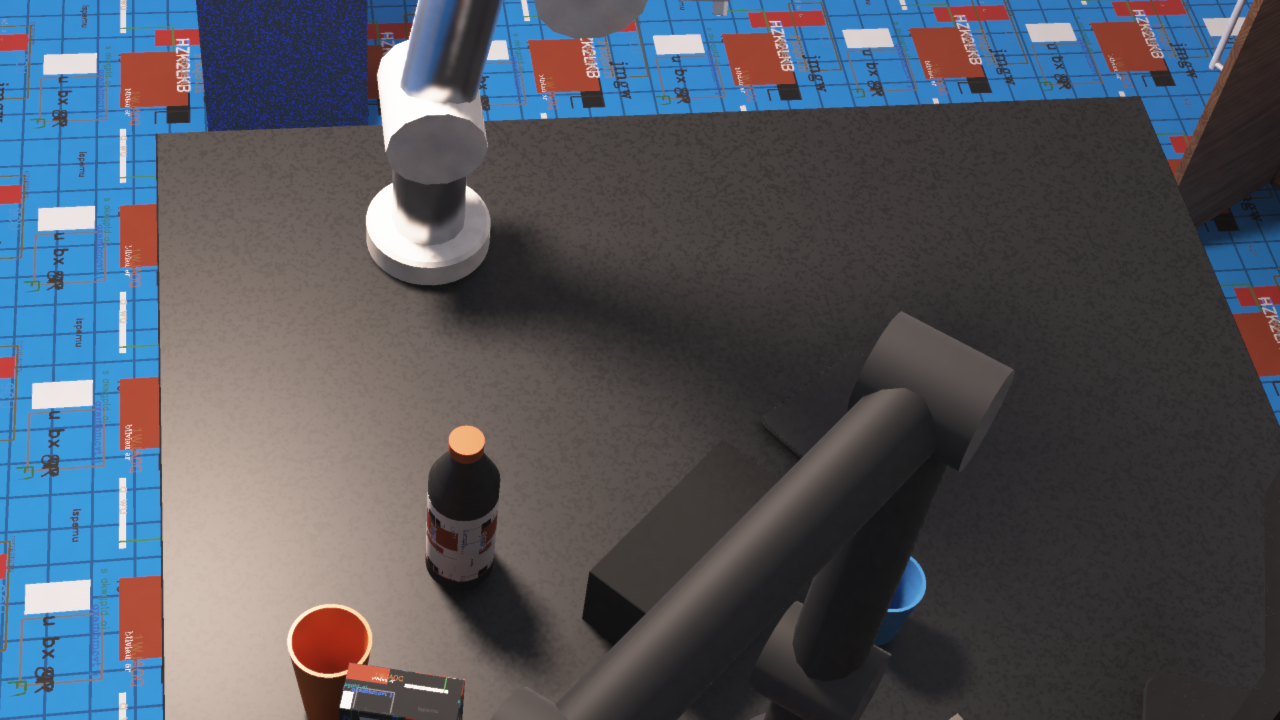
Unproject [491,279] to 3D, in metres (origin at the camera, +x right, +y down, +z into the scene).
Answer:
(-0.151, -0.082, 2.043)

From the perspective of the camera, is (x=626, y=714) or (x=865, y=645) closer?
(x=626, y=714)

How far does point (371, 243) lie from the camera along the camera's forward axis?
79.71 inches

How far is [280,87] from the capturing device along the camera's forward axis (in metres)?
3.174

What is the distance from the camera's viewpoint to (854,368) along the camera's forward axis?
2.010 m

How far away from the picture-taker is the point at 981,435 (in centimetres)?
135.6

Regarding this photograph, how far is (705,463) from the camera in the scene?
1829 mm

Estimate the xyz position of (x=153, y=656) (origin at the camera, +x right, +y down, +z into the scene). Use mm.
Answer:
(-650, 396, 2690)

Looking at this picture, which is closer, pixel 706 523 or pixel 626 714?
pixel 626 714

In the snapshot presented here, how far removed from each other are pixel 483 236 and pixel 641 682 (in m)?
0.898

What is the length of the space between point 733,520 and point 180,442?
1.721ft

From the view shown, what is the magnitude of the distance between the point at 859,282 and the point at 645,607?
0.516 meters

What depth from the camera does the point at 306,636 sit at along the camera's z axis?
5.516ft

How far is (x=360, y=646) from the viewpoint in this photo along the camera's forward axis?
5.537 feet

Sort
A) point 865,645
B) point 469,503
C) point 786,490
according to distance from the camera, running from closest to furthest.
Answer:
point 786,490 → point 865,645 → point 469,503

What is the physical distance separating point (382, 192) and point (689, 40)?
1569 millimetres

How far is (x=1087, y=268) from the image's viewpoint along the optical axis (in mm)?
2136
